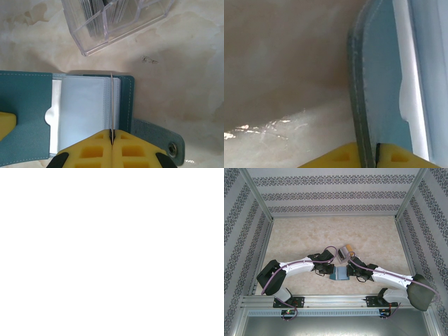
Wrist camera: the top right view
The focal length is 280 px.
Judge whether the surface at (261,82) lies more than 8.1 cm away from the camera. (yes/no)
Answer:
yes
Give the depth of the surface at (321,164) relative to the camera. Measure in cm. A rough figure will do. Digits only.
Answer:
8
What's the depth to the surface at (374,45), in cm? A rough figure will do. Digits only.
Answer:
10
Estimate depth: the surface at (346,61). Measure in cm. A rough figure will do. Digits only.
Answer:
12
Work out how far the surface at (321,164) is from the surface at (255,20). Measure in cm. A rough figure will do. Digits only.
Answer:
6
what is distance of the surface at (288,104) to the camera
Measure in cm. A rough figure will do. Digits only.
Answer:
12
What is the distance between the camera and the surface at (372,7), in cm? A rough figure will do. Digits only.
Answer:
11
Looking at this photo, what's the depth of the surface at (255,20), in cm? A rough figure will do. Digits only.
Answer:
10
